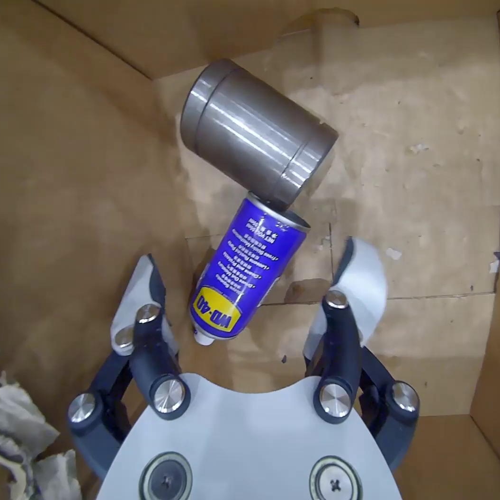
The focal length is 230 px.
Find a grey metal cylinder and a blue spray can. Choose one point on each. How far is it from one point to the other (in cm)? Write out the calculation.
Grey metal cylinder: pixel (238, 124), depth ≈ 10.2 cm
Blue spray can: pixel (261, 240), depth ≈ 12.0 cm
Gap in the image plane ≈ 5.4 cm
Depth gap = 12.0 - 10.2 = 1.8 cm
Total distance = sqrt(gap in the image plane^2 + depth gap^2) = sqrt(5.4^2 + 1.8^2) = 5.7 cm
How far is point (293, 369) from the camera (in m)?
0.192
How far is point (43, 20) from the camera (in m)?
0.081
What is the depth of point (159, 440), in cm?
5.3
